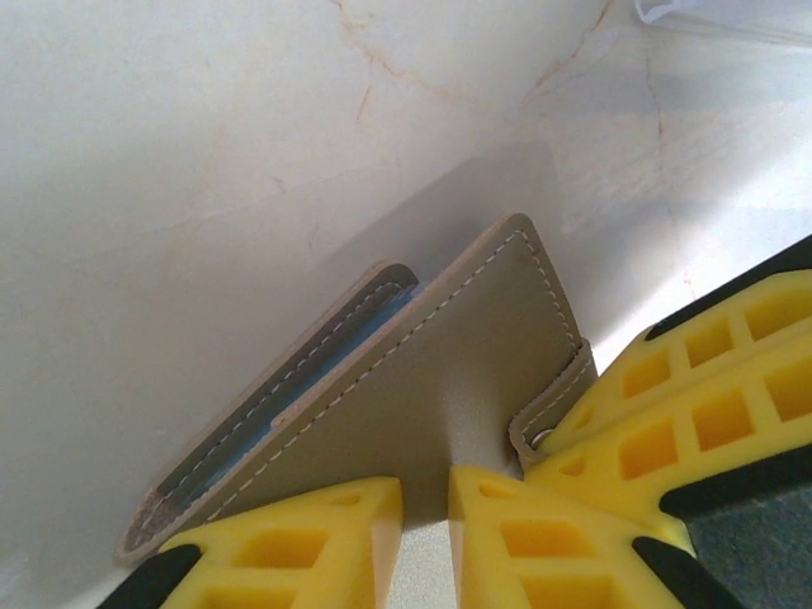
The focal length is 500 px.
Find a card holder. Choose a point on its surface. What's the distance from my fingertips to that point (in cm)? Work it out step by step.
Where the fingertips would meet: at (415, 489), depth ≈ 9.4 cm
Card holder: at (410, 381), depth ≈ 8.5 cm
Forward = object depth − fingertip depth = 8.5 − 9.4 = -0.9 cm
Right of the fingertips ≈ -0.1 cm
Down from the fingertips ≈ -2.2 cm
Straight-line distance = √(forward² + right² + down²) = √((-0.9)² + (-0.1)² + (-2.2)²) = 2.4 cm
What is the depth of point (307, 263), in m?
0.09
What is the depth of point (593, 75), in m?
0.11
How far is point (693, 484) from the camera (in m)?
0.07
